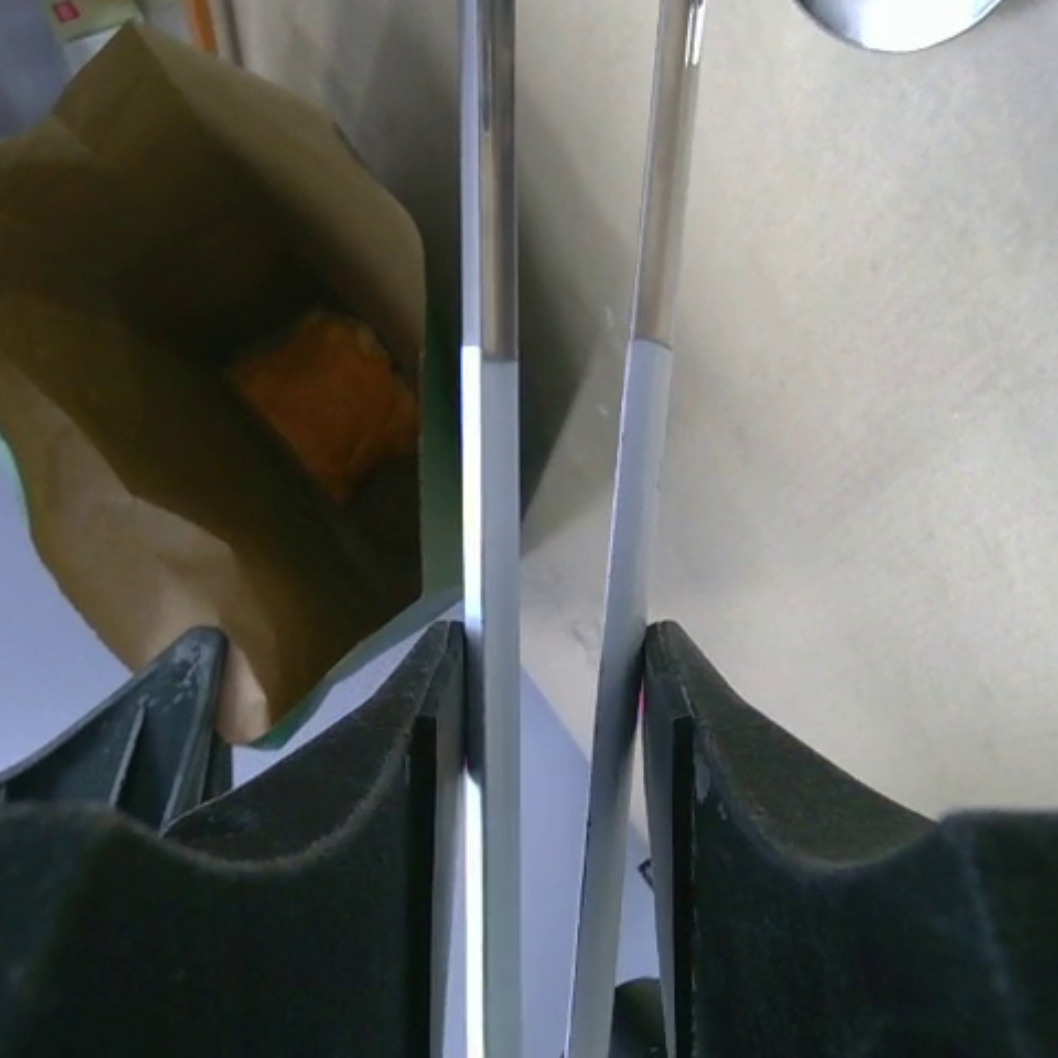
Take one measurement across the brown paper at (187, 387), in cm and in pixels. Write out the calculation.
True size: about 17.1 cm
Edges: (32, 530), (393, 200)
Size in pixels = sqrt((393 - 32)^2 + (530 - 200)^2) = 489 px
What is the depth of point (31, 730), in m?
0.72
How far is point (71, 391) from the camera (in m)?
0.34
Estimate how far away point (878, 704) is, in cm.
34.2
